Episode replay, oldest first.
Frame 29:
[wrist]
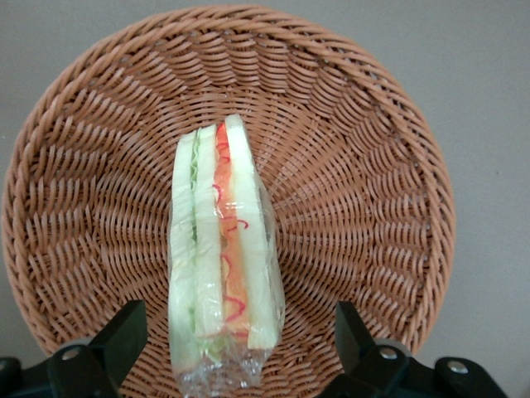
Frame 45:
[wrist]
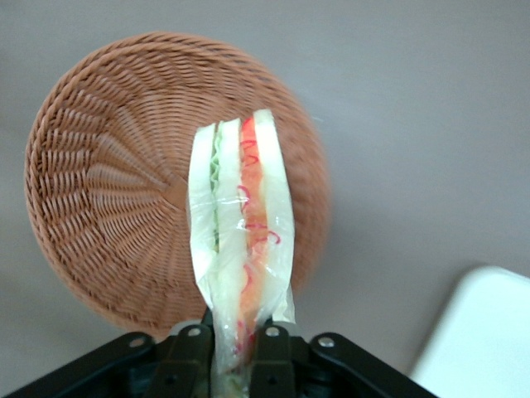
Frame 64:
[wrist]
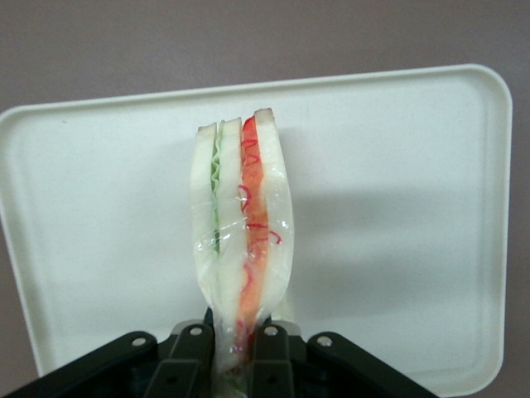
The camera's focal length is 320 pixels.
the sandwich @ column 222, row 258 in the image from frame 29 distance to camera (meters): 0.152
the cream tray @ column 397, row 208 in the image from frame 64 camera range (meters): 0.252
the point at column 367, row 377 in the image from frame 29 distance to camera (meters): 0.092
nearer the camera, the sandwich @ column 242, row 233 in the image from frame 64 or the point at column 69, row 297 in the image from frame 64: sandwich @ column 242, row 233 in the image from frame 64
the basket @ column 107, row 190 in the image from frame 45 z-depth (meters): 0.344
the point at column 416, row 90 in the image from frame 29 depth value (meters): 0.246
